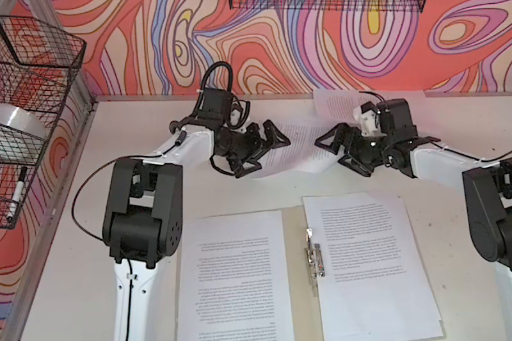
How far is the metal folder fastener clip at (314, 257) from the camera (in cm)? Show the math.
True size ≈ 11.4 cm
Edges: (310, 227), (318, 287)
Size in pixels = √((318 - 310)² + (287 - 227)²) = 61 px
Focal length ≈ 470 px
Distance from the camera = focal length · true size / size in pixels = 470 · 11.4 / 61 = 87.8 cm
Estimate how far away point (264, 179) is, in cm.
106.0
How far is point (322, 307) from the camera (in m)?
0.87
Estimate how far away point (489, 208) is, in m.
0.62
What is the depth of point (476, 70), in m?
1.24
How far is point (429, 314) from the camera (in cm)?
87.7
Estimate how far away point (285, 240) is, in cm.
96.1
